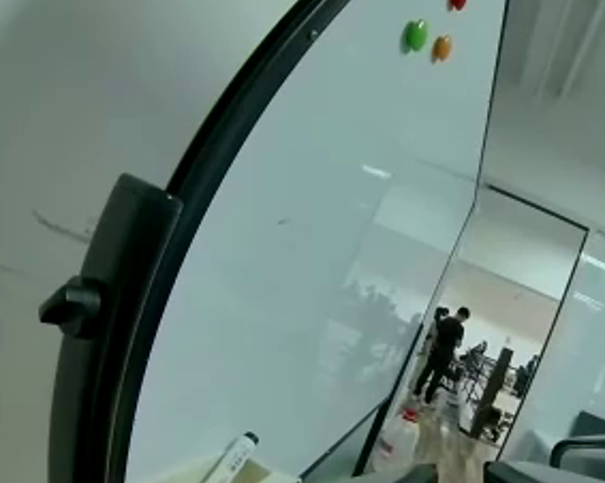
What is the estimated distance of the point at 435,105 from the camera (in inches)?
15.77

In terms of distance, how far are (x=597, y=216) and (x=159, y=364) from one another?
8.899 feet

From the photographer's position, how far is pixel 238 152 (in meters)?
0.185

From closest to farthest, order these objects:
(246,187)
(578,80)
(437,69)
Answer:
(246,187), (437,69), (578,80)

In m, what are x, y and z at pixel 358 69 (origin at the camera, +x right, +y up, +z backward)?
(0.032, 0.129, -0.239)

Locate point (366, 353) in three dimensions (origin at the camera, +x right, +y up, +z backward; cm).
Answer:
(11.2, -21.2, -59.2)

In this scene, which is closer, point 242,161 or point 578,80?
point 242,161

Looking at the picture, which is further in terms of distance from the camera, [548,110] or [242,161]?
[548,110]

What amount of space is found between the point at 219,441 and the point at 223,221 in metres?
0.178

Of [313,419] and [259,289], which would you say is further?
[313,419]

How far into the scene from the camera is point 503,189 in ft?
7.023

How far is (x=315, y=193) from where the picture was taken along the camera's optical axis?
0.262 meters

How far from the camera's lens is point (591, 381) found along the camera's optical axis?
4.744ft

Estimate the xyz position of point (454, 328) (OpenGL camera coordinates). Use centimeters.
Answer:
(176.0, -101.9, -348.1)

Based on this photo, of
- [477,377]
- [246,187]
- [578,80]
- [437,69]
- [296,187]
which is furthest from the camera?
[477,377]

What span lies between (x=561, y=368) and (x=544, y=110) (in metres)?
2.158

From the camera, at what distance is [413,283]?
75.2cm

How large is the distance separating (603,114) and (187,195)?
10.553 ft

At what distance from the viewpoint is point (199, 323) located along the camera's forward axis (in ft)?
0.663

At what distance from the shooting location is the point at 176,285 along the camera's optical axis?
17.9 cm

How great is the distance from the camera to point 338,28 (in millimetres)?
202

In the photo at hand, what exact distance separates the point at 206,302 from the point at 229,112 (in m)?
0.104

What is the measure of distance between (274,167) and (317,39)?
8.0cm
